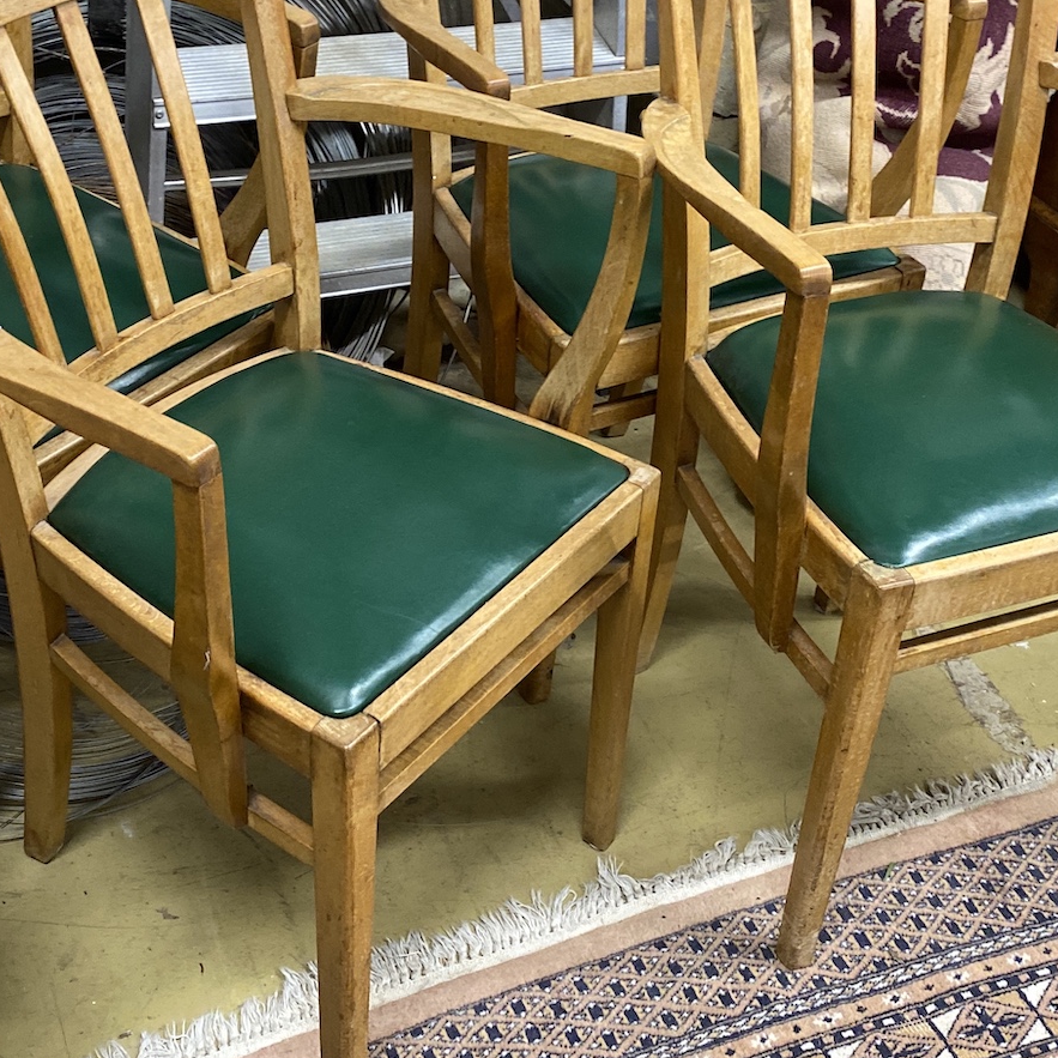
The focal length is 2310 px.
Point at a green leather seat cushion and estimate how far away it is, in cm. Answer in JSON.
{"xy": [346, 519], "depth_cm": 208.7}
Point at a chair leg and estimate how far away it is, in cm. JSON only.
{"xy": [838, 766], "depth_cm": 219.5}
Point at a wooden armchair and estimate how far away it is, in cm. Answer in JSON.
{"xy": [955, 385], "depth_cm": 227.7}
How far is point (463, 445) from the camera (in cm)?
218.3
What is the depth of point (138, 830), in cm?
246.1
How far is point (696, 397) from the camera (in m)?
2.374
